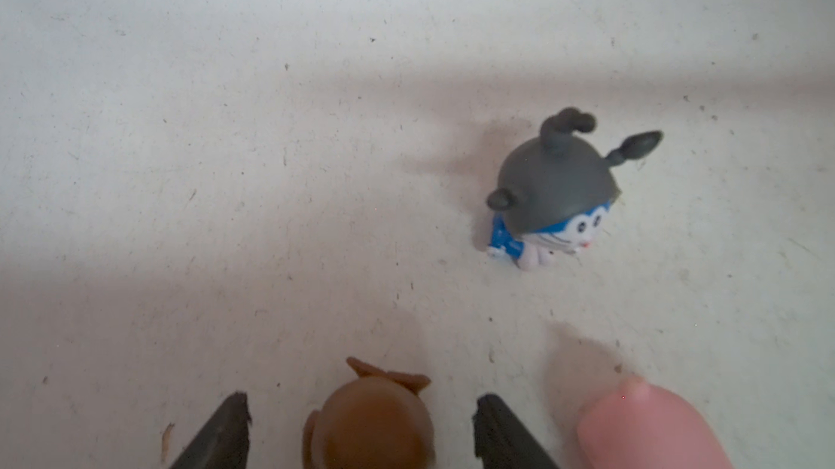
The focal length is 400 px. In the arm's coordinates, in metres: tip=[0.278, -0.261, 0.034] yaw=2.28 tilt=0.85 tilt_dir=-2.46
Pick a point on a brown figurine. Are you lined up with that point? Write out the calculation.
Brown figurine: pixel (368, 442)
Going straight down, the gripper lands at: (360, 418)
Error right in the image ≈ 0.002 m
Error up in the image ≈ -0.003 m
Image right, in the arm's axes = (cos(yaw), sin(yaw)) = (cos(2.28), sin(2.28)) = (-0.651, 0.759)
Image up, in the arm's axes = (-sin(yaw), cos(yaw)) = (-0.759, -0.651)
Move = error right · image right + error up · image up = 0.002 · (-0.651, 0.759) + (-0.003) · (-0.759, -0.651) = (0.001, 0.003) m
New position = tip + move = (0.278, -0.261) + (0.001, 0.003) = (0.279, -0.258) m
Length of the move = √(0.001² + 0.003²) = 0.003 m
Lined up (within 0.02 m)? 0.003 < 0.02, so yes
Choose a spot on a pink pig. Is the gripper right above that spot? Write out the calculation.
Pink pig: pixel (666, 467)
Going straight down, the gripper lands at: (360, 418)
Error right in the image ≈ 0.070 m
Error up in the image ≈ -0.010 m
Image right, in the arm's axes = (cos(yaw), sin(yaw)) = (cos(2.28), sin(2.28)) = (-0.651, 0.759)
Image up, in the arm's axes = (-sin(yaw), cos(yaw)) = (-0.759, -0.651)
Move = error right · image right + error up · image up = 0.070 · (-0.651, 0.759) + (-0.010) · (-0.759, -0.651) = (-0.038, 0.060) m
New position = tip + move = (0.278, -0.261) + (-0.038, 0.060) = (0.240, -0.201) m
Length of the move = √((-0.038)² + 0.060²) = 0.071 m
Lined up (within 0.02 m)? 0.071 ≥ 0.02, so no
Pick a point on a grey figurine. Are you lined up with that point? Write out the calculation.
Grey figurine: pixel (553, 187)
Going straight down, the gripper lands at: (360, 418)
Error right in the image ≈ 0.047 m
Error up in the image ≈ 0.048 m
Image right, in the arm's axes = (cos(yaw), sin(yaw)) = (cos(2.28), sin(2.28)) = (-0.651, 0.759)
Image up, in the arm's axes = (-sin(yaw), cos(yaw)) = (-0.759, -0.651)
Move = error right · image right + error up · image up = 0.047 · (-0.651, 0.759) + 0.048 · (-0.759, -0.651) = (-0.067, 0.004) m
New position = tip + move = (0.278, -0.261) + (-0.067, 0.004) = (0.211, -0.257) m
Length of the move = √((-0.067)² + 0.004²) = 0.067 m
Lined up (within 0.02 m)? 0.067 ≥ 0.02, so no
